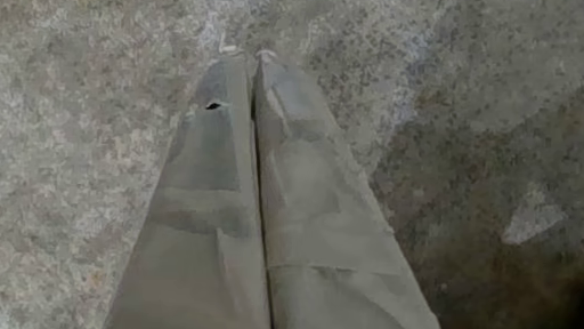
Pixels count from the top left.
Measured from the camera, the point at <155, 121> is 20.6 inches away.
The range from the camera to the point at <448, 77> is 21.5 inches.
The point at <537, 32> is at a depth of 21.5 inches.
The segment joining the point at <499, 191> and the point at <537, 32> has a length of 4.6 inches.
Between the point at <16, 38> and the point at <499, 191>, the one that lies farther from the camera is the point at <499, 191>.
